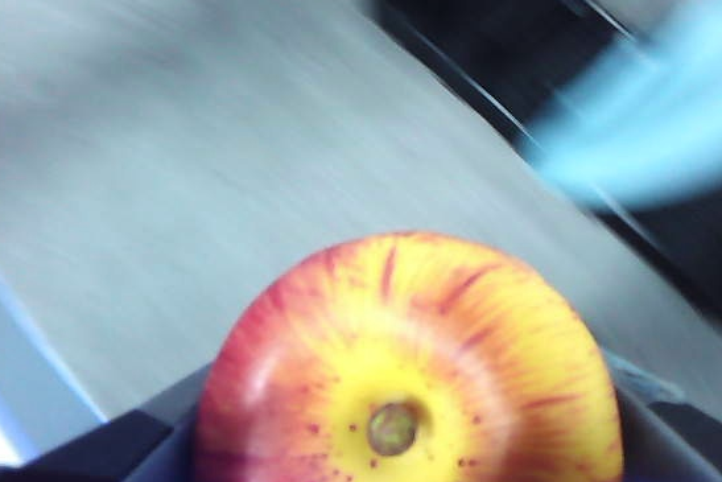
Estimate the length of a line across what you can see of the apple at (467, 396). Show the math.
Actual size ≈ 6.3 cm
Opposite edges: (202, 396), (614, 396)
Size in the image = 614 - 202 = 412 px
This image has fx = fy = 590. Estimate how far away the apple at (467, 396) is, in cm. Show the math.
Depth = focal length × actual size / size in the image = 590 × 6.3 / 412 = 9.0 cm
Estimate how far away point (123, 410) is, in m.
0.363
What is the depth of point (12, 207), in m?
0.402
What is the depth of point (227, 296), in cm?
38.1
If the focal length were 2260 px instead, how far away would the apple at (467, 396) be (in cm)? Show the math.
Depth = focal length × actual size / size in the image = 2260 × 6.3 / 412 = 34.6 cm
